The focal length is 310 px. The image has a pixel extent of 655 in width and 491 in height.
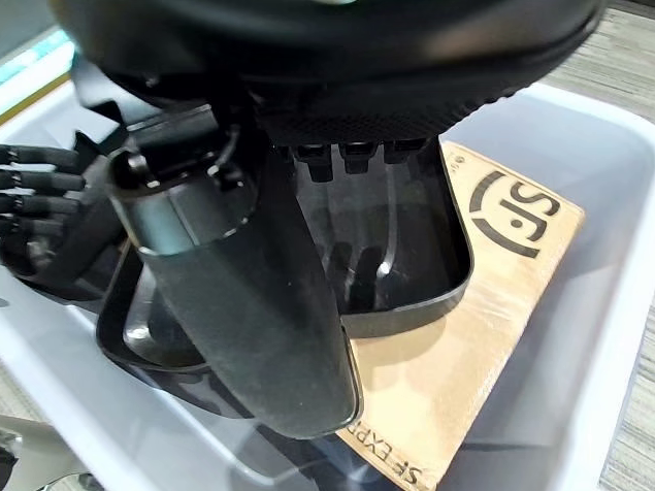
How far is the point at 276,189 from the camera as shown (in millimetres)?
65

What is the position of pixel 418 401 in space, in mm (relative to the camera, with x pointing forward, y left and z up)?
(212, -62, -107)

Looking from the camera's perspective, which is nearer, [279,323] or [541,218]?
[279,323]

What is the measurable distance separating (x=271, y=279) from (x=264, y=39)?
0.042 metres

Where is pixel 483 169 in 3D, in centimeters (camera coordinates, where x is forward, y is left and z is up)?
(29.1, -14.3, 7.0)

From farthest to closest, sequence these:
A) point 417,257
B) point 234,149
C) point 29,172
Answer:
1. point 29,172
2. point 417,257
3. point 234,149

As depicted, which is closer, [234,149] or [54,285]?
[234,149]

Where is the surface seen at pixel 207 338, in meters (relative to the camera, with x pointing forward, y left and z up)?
(0.070, 0.027, -0.021)

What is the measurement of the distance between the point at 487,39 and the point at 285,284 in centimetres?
5.5

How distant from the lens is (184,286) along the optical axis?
2.44 inches

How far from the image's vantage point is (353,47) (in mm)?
49

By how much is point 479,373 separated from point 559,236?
13.3 cm

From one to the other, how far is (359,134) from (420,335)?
0.631 feet

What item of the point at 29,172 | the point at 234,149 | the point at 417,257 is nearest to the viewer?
the point at 234,149

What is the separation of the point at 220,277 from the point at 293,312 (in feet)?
0.062

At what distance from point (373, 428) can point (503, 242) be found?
7.03 inches

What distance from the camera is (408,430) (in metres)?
0.203

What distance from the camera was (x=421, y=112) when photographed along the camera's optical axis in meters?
0.065

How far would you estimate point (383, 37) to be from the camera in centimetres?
4.7

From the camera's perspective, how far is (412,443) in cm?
19.9

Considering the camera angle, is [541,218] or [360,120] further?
[541,218]

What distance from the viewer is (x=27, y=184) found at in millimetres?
307

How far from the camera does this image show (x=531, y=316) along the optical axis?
0.253 meters
